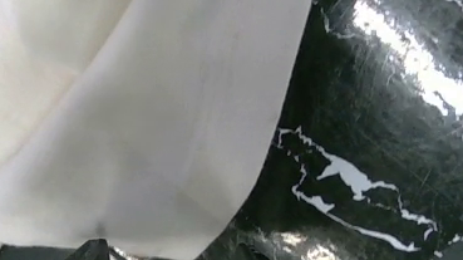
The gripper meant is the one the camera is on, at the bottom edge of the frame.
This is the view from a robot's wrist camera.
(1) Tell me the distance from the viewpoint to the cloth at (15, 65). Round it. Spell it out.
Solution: six inches
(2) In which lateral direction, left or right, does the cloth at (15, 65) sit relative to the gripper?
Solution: left
